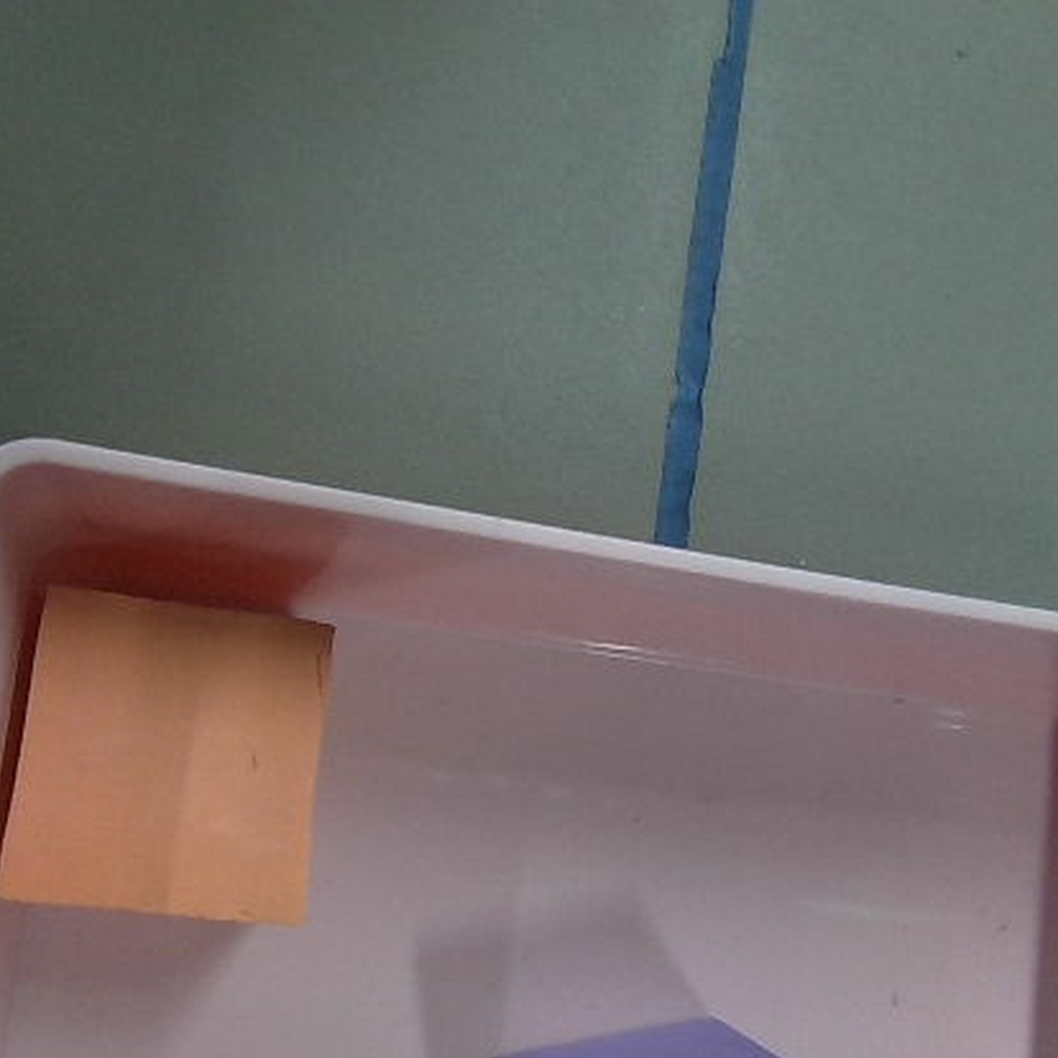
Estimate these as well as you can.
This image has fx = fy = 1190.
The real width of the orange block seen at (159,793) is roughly 0.059 meters.
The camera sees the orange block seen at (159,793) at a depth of 0.242 meters.
